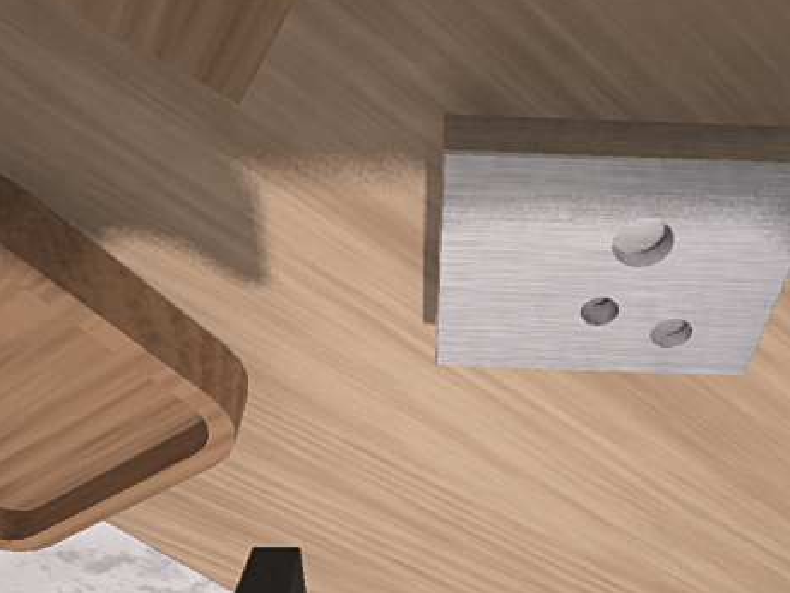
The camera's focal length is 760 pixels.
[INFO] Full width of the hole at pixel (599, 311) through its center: 7 millimeters
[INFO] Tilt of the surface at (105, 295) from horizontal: 90°
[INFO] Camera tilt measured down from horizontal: 48°
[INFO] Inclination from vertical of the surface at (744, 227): 90°
